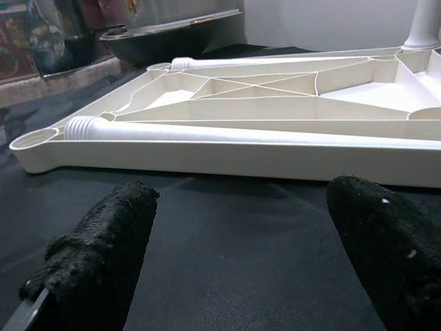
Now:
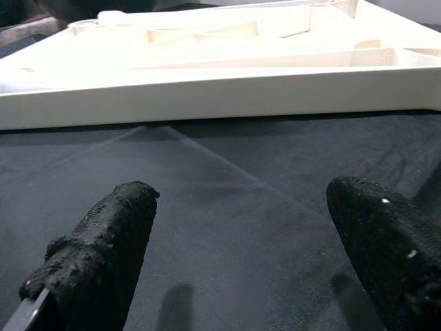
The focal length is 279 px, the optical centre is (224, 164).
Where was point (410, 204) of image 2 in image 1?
on the gripper
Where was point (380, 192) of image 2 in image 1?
on the gripper
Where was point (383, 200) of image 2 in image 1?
on the gripper
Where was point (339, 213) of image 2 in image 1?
on the gripper
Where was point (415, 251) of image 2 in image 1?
on the gripper
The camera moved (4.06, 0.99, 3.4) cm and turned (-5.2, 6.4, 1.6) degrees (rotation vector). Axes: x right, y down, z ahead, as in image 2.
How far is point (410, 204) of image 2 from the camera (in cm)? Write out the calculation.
Same point in image 1: it moves with the camera, so can't triangulate
Depth: about 6.8 cm
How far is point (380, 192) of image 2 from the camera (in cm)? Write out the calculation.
Same point in image 1: it moves with the camera, so can't triangulate
Depth: about 7.4 cm
